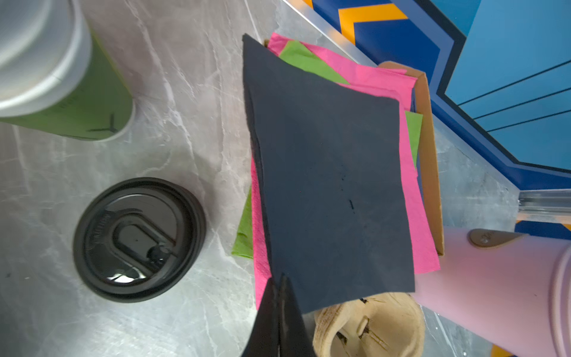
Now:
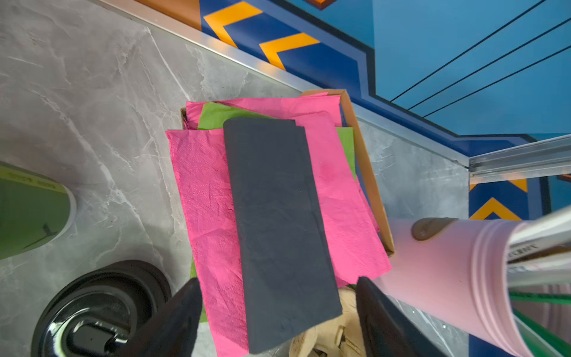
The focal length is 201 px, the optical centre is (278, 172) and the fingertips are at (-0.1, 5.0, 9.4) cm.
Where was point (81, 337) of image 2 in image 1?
[127, 235]
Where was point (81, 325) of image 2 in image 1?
[129, 223]
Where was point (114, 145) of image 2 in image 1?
[182, 66]
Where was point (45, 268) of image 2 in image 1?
[94, 166]
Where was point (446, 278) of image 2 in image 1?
[512, 292]
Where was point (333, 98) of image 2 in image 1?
[409, 80]
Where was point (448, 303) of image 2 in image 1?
[509, 319]
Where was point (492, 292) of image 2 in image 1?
out of view
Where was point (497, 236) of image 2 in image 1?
out of view
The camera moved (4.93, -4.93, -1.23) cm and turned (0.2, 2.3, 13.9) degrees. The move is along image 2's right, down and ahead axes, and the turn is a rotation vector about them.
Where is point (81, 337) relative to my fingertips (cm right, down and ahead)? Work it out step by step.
In image 1: (127, 235)
Lens distortion: small, but non-square pixels can throw off triangulation
Depth by eye ≈ 15.3 cm
Right of the camera ≈ -15.1 cm
Down from the camera ≈ 11.8 cm
Offset = (right, down, depth) - fingertips = (-15.1, 11.8, 15.3) - (-0.1, 5.0, 9.4) = (-15.0, 6.8, 5.9) cm
Between the fingers? no
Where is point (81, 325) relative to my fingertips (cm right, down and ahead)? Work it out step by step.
In image 1: (129, 223)
Lens distortion: small, but non-square pixels can throw off triangulation
Depth by eye ≈ 15.5 cm
Right of the camera ≈ -15.3 cm
Down from the camera ≈ 11.1 cm
Offset = (right, down, depth) - fingertips = (-15.3, 11.1, 15.5) - (-0.1, 5.0, 9.4) = (-15.2, 6.1, 6.1) cm
Between the fingers? no
